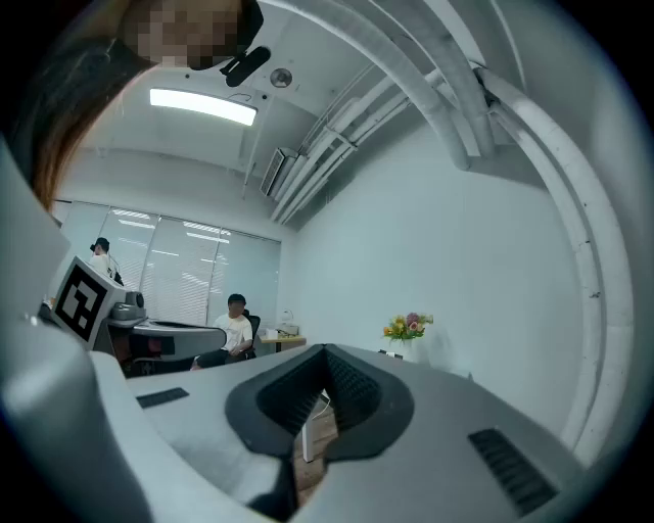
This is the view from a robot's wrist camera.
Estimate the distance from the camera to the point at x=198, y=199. Roughly 6.7 ft
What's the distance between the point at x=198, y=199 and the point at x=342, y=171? Roughly 7.9 ft
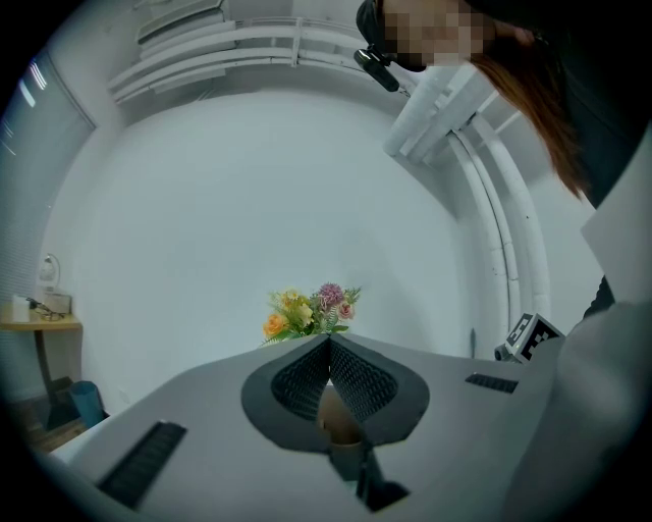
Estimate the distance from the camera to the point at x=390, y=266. Roughly 2.2 ft
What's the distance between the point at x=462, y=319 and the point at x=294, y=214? Roughly 3.6 ft
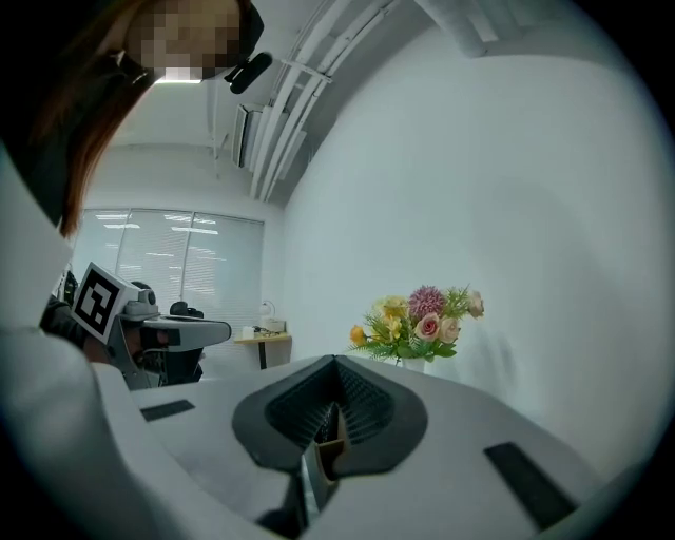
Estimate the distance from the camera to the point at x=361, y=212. Roughly 2.6 ft
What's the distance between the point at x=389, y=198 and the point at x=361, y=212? Roughly 0.6 ft
